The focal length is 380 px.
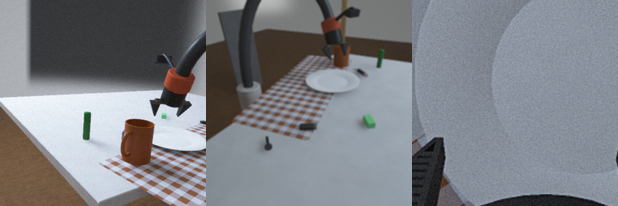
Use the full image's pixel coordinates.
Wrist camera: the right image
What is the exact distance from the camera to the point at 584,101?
0.812 feet

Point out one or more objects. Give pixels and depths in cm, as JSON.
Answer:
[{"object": "plate", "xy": [590, 58], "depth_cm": 24.3}]

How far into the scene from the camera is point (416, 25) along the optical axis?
241 millimetres

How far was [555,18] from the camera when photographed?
0.238m

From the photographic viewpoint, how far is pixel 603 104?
0.814 ft
